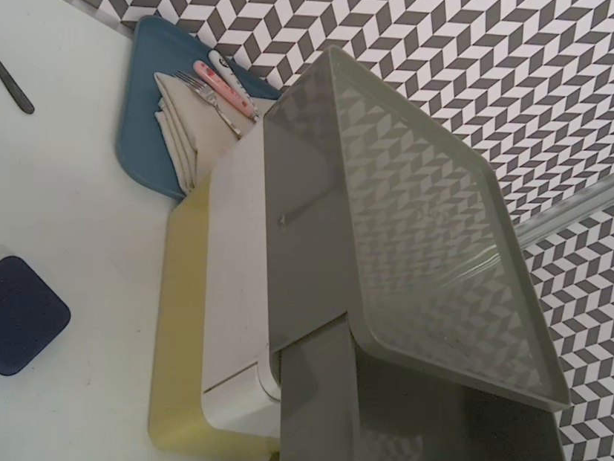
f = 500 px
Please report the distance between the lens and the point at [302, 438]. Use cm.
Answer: 25.1
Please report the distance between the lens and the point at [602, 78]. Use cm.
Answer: 68.4
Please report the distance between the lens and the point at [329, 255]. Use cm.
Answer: 27.3
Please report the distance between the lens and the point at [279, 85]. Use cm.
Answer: 62.7
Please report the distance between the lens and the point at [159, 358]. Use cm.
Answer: 37.7
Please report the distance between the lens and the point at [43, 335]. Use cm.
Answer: 31.6
